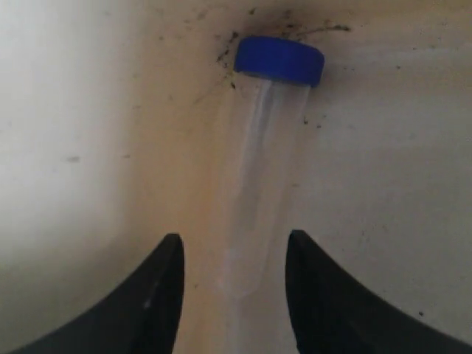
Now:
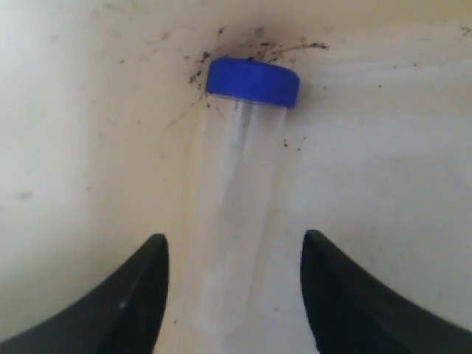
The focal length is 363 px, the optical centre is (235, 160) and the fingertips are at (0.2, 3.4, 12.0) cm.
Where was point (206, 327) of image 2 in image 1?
[225, 290]
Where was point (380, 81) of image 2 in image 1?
[399, 62]
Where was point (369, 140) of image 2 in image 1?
[385, 121]
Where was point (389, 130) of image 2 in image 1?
[405, 111]
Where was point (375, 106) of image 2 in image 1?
[392, 88]
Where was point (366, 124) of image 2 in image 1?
[382, 105]
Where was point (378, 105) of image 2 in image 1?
[395, 87]
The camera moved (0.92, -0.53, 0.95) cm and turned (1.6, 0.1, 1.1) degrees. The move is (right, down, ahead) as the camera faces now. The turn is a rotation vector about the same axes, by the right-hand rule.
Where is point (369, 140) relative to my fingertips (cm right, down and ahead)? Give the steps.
Match in image 1: (385, 121)
Lens distortion: small
Corrected for the turn = (385, 121) rotated by (-1.6, -0.1, -1.1) degrees = (383, 128)
Shift in x = 383 - 369 = 14 px
Pixels from centre = 383 - 235 = 148 px
Depth = (focal length * move right - pixels from centre * move ahead) / shift = (363 * 0.92 - 148 * 0.95) / 14 = (333.96 - 140.6) / 14 = 193.36 / 14 = 13.8 cm
Right of the camera = (x - centre x) * depth / focal length = (369 - 235) * 13.8 / 363 = 5.1 cm
Down from the camera = (y - centre y) * depth / focal length = (140 - 160) * 13.8 / 363 = -0.8 cm
Offset = (right, down, depth) - fingertips = (5.1, -0.8, 13.8) - (0.2, 3.4, 12.0) = (4.9, -4.2, 1.8) cm
Between the fingers? no
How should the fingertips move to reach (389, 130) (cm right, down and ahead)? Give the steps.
Match in image 1: (405, 111)
Lens distortion: small, but there's too little parallax to triangulate reliably
Depth by eye ≈ 13.7 cm
Right of the camera = (x - centre x) * depth / focal length = (389 - 235) * 13.7 / 363 = 5.8 cm
Down from the camera = (y - centre y) * depth / focal length = (130 - 160) * 13.7 / 363 = -1.1 cm
Offset = (right, down, depth) - fingertips = (5.8, -1.1, 13.7) - (0.2, 3.4, 12.0) = (5.6, -4.5, 1.7) cm
Between the fingers? no
